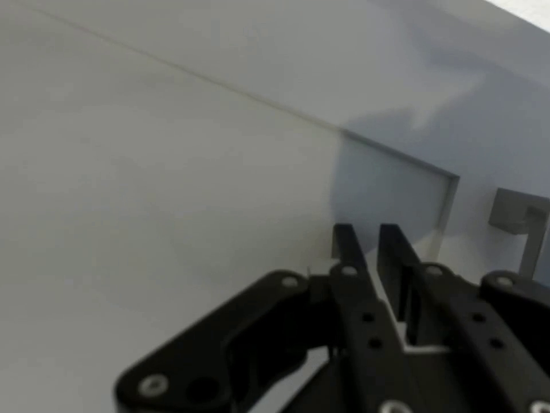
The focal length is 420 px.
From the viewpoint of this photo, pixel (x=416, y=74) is 19 centimeters away.
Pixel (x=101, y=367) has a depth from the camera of 17 centimeters.
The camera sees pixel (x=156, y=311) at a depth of 18 centimeters.
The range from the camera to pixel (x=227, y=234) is 18 centimeters.
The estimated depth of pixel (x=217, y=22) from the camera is 18 centimeters.
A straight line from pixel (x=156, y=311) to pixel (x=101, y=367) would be 3 centimeters long.
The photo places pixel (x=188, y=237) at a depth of 18 centimeters.
